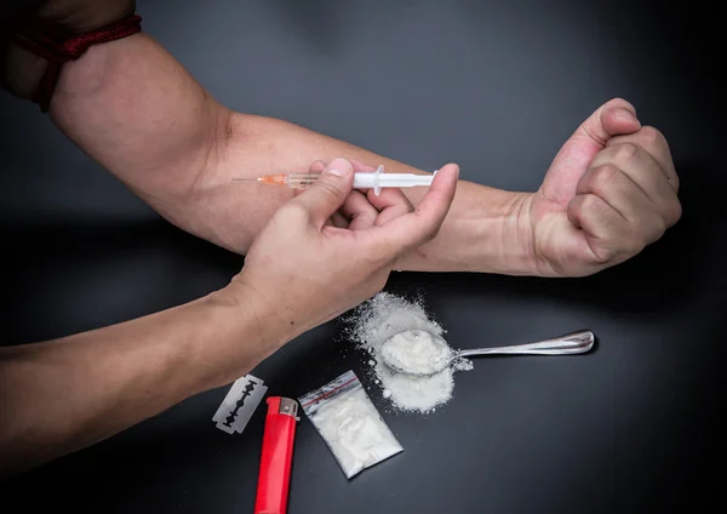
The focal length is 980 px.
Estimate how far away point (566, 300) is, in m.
0.744
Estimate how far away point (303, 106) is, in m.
0.858
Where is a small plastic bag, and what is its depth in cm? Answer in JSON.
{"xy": [350, 424], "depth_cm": 68.5}
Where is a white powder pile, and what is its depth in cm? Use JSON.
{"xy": [387, 326], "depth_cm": 73.0}
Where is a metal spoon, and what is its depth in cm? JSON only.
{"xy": [514, 349], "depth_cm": 71.1}
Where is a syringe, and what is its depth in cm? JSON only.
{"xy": [359, 181], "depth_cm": 67.8}
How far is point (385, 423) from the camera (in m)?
0.688
